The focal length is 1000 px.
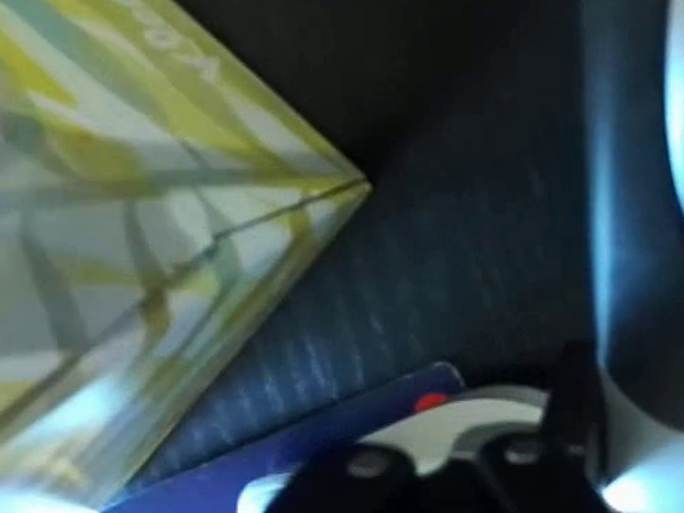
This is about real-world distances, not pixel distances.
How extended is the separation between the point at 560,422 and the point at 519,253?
76mm

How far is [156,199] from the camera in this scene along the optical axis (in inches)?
6.55

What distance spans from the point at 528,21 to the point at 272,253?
0.066 m

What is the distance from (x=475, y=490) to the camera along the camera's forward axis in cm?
11.7

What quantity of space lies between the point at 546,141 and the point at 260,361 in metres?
0.088

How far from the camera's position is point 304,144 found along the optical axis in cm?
21.0

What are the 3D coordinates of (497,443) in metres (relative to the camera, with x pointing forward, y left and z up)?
(0.126, -0.020, -0.024)

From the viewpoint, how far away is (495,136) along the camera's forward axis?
20.1cm

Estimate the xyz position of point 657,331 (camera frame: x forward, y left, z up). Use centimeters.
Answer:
(13.4, -4.4, -1.0)

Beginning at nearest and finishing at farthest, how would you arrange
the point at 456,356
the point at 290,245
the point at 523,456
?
the point at 523,456, the point at 290,245, the point at 456,356

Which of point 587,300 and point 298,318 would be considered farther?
point 298,318

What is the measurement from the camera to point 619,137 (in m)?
0.129

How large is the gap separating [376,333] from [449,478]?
10.7cm

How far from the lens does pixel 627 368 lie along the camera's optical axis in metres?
0.140

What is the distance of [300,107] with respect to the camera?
0.711 ft

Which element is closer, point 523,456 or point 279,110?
point 523,456

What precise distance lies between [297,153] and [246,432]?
7.9cm

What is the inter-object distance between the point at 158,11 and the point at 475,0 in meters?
0.064

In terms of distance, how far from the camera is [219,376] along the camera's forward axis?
0.813 feet

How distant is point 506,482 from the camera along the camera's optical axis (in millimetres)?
116

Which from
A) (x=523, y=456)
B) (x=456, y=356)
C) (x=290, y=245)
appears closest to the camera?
(x=523, y=456)

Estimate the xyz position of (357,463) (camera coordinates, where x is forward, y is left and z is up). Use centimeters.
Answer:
(12.2, -0.2, -2.5)

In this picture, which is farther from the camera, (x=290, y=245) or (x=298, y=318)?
(x=298, y=318)
